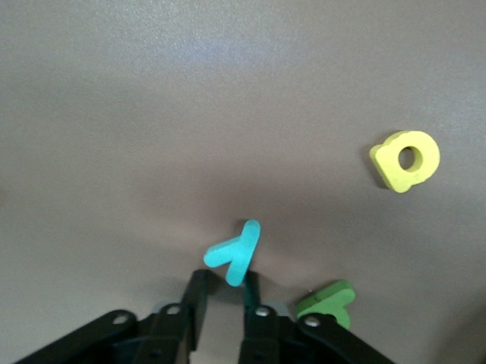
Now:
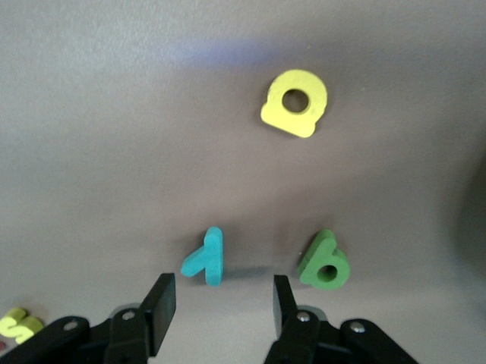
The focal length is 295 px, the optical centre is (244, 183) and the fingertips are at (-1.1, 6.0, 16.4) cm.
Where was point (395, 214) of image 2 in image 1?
[410, 302]
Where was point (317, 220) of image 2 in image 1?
[346, 268]
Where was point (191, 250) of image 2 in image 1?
[224, 238]
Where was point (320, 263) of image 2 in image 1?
[327, 309]
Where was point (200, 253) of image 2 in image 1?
[233, 243]
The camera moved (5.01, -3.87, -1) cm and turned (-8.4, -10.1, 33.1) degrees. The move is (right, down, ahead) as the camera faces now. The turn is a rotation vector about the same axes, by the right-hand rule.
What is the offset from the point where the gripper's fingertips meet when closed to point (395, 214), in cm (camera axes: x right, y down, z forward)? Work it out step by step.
Same point in image 1: (410, 302)
Lens distortion: small
With the camera's turn undone = (410, 302) rotated by (8.4, 10.1, -33.1) degrees = (512, 133)
Shift in x = 512 − 395 = 117 px
Pixels from centre = 512 − 244 = 268 px
Depth = (focal length × move right − pixels from centre × move ahead) / shift = (295 × 5.01 − 268 × (-1)) / 117 = (1477.95 − (-268)) / 117 = 1745.95 / 117 = 14.9 cm
Right of the camera = (x − centre x) × depth / focal length = (395 − 244) × 14.9 / 295 = 7.6 cm
Down from the camera = (y − centre y) × depth / focal length = (214 − 183) × 14.9 / 295 = 1.6 cm
Offset = (right, down, depth) − fingertips = (7.6, 1.6, 14.9) − (-1.1, 6.0, 16.4) = (8.7, -4.4, -1.5) cm
Between the fingers? no
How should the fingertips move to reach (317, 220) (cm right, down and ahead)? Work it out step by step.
Same point in image 1: (346, 268)
Lens distortion: small
With the camera's turn undone = (346, 268) rotated by (8.4, 10.1, -33.1) degrees = (425, 141)
Shift in x = 425 − 317 = 108 px
Pixels from centre = 425 − 244 = 181 px
Depth = (focal length × move right − pixels from centre × move ahead) / shift = (295 × 5.01 − 181 × (-1)) / 108 = (1477.95 − (-181)) / 108 = 1658.95 / 108 = 15.4 cm
Right of the camera = (x − centre x) × depth / focal length = (317 − 244) × 15.4 / 295 = 3.8 cm
Down from the camera = (y − centre y) × depth / focal length = (220 − 183) × 15.4 / 295 = 1.9 cm
Offset = (right, down, depth) − fingertips = (3.8, 1.9, 15.4) − (-1.1, 6.0, 16.4) = (4.9, -4.1, -1.0) cm
Between the fingers? no
